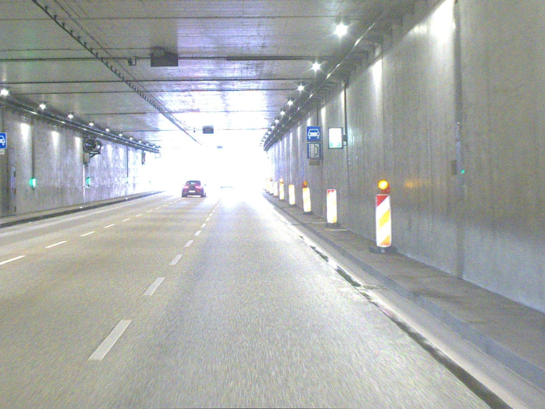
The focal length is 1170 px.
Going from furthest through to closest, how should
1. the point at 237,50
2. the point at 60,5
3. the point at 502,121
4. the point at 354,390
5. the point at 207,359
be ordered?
1. the point at 237,50
2. the point at 60,5
3. the point at 502,121
4. the point at 207,359
5. the point at 354,390

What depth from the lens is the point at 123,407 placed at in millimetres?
8002

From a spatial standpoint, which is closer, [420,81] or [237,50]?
[420,81]

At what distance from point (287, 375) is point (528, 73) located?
552 centimetres

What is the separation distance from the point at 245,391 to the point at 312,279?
1001cm

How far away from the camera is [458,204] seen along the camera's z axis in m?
17.8

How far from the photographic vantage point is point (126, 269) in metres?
20.1

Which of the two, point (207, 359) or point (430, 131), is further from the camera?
point (430, 131)

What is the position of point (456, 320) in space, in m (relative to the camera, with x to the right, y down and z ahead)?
(2.01, 1.26, 12.77)

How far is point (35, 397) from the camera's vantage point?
27.5 feet

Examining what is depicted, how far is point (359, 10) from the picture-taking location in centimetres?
2475

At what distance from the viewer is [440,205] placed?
1943cm

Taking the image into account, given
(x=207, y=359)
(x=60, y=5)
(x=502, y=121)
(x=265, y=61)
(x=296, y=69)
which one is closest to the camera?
(x=207, y=359)

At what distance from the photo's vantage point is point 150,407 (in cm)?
802

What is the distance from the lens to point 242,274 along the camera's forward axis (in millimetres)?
19306

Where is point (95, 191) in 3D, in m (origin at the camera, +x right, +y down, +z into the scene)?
(-10.74, -0.81, 70.78)

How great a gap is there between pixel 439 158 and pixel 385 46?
25.4 feet

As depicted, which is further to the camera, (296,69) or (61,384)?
(296,69)

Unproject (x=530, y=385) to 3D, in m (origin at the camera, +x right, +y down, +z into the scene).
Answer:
(1.96, 1.37, 8.92)

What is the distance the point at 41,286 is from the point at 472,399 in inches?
395

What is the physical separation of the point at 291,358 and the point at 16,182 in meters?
37.3

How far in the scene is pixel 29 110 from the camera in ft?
164

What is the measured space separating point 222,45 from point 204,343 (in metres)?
21.1
